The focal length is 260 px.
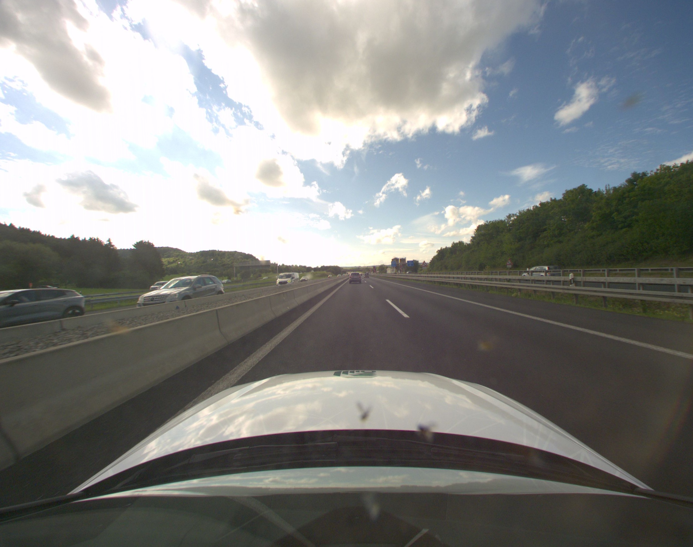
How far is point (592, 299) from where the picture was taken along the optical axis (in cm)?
1286

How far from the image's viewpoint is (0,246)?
235ft

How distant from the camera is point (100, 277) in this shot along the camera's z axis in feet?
261

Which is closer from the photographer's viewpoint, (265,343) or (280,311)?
(265,343)

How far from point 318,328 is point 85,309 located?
438 inches

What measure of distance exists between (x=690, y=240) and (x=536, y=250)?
20460 mm

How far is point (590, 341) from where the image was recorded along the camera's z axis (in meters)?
5.33

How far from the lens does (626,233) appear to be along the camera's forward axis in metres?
30.6

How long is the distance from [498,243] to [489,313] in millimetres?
56855

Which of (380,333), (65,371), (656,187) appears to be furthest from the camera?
(656,187)

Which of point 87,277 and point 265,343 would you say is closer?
point 265,343

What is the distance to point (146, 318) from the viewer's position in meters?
5.89

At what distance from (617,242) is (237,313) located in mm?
41462

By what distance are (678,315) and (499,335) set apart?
23.2 feet

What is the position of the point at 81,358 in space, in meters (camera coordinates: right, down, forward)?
(-2.98, 0.94, 2.86)

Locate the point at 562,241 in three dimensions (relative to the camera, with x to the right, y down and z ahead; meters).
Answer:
(33.83, -4.80, 41.44)

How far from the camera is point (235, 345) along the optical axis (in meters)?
5.66

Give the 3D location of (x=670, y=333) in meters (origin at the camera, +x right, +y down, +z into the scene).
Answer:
(7.17, 1.38, 5.83)

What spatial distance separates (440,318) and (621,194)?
40791 millimetres

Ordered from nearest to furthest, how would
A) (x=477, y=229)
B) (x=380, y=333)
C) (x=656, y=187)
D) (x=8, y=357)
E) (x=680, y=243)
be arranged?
(x=8, y=357), (x=380, y=333), (x=680, y=243), (x=656, y=187), (x=477, y=229)

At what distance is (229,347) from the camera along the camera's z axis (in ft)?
18.2

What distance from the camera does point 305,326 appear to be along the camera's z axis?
24.9 feet
